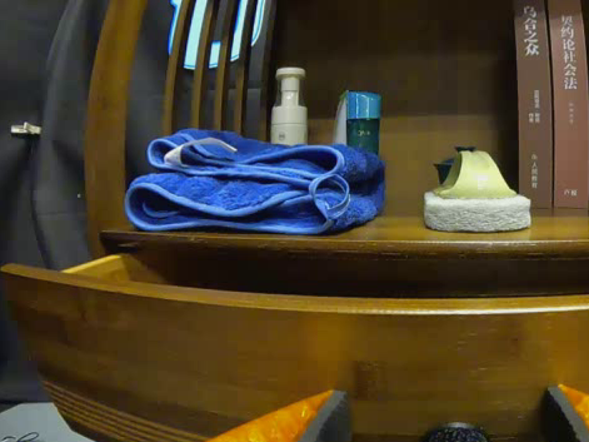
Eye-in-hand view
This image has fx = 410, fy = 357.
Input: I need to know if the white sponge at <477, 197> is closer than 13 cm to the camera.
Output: No.
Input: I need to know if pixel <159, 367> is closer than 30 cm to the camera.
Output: Yes.
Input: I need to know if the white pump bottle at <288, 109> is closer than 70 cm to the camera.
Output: Yes.
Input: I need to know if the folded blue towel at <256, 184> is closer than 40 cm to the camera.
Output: Yes.
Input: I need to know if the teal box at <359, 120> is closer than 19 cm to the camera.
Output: No.
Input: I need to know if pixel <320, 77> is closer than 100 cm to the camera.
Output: Yes.
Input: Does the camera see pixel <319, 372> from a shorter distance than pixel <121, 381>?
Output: Yes.
